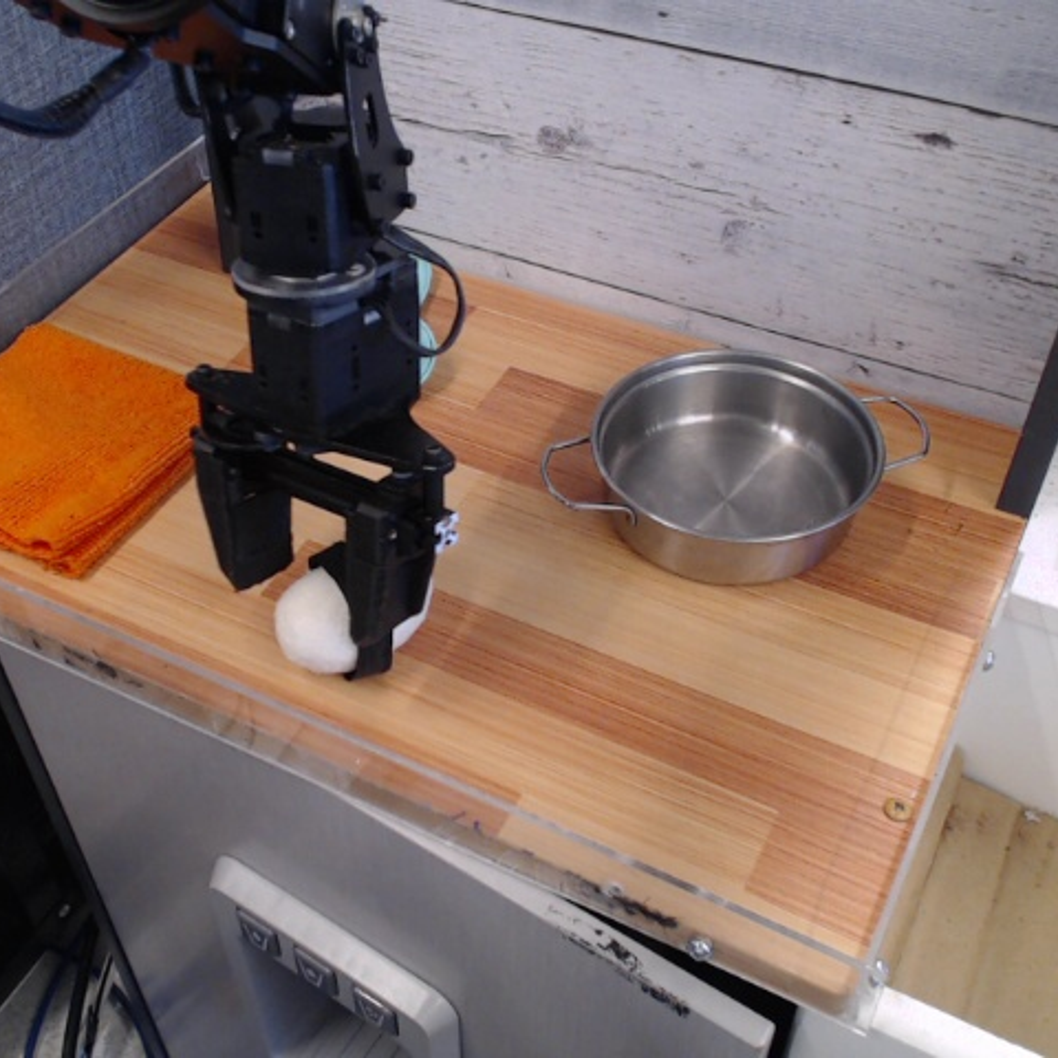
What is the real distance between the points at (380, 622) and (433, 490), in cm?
4.6
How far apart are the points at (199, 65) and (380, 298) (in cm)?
8.6
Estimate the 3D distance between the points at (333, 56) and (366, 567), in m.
0.14
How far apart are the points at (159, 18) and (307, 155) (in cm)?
8.1
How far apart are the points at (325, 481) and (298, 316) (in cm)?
5.4
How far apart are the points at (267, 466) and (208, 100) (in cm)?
11.1
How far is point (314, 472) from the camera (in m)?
0.40
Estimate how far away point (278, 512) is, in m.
0.44
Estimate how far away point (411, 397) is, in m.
0.41
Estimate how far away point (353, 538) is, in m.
0.38
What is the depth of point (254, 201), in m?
0.36
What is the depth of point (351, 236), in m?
0.37
